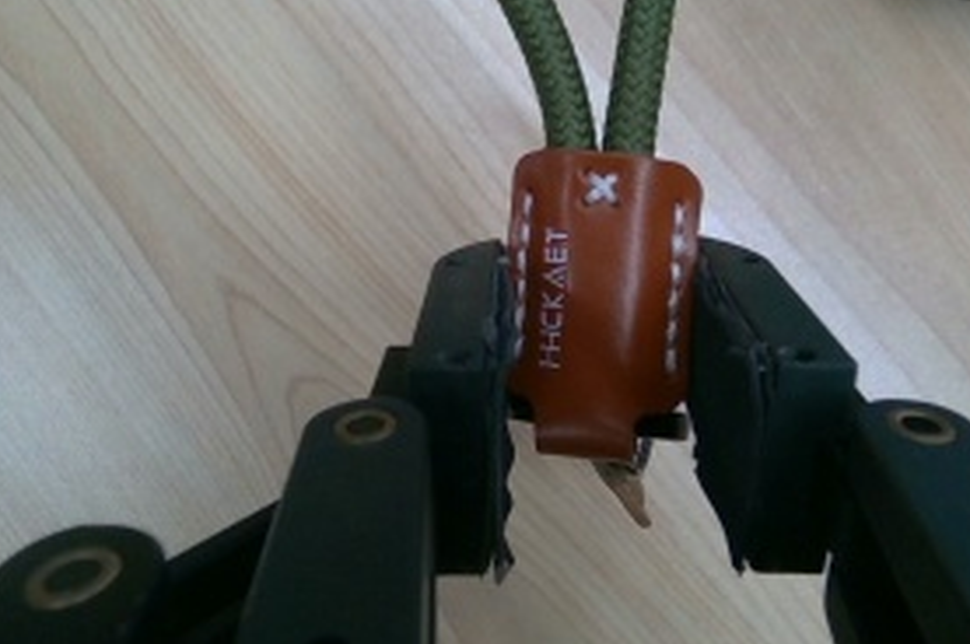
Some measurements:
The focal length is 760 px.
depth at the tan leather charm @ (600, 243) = 9.2 centimetres.
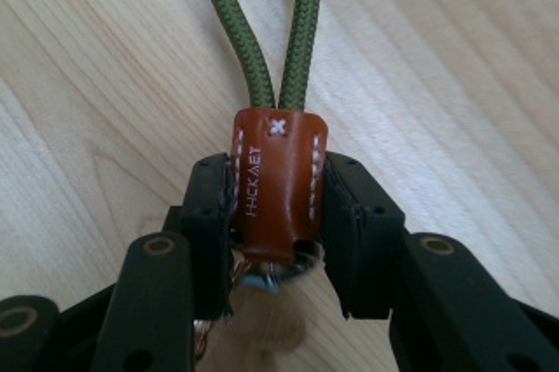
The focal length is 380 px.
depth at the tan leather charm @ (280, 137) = 8.8 centimetres.
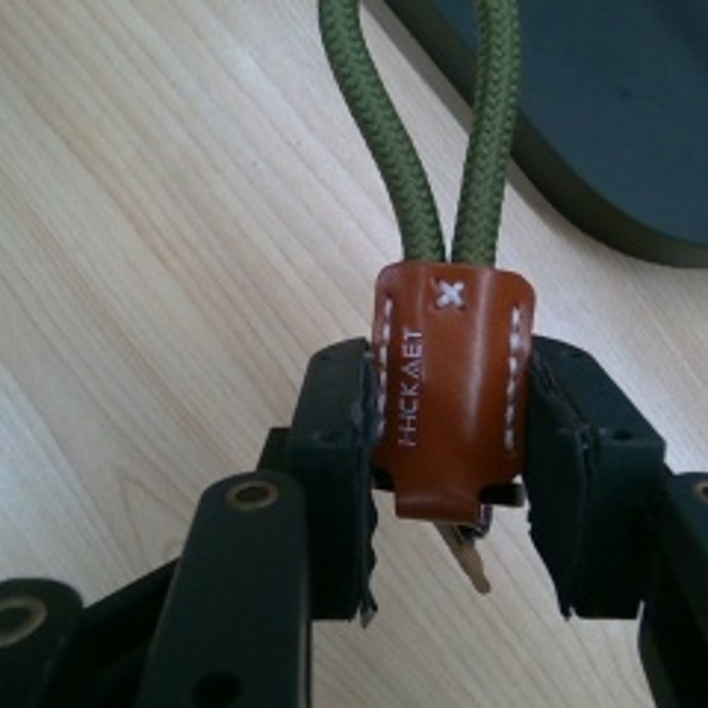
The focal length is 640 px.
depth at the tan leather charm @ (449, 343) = 9.2 centimetres.
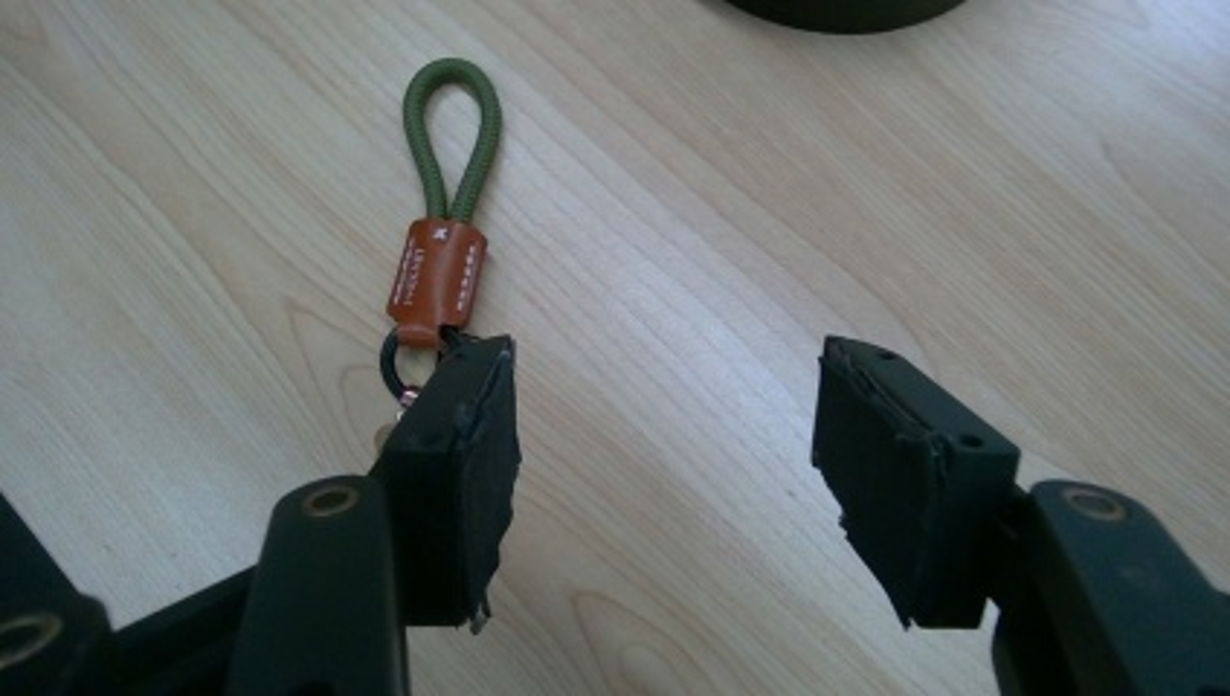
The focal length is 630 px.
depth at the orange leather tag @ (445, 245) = 19.2 centimetres.
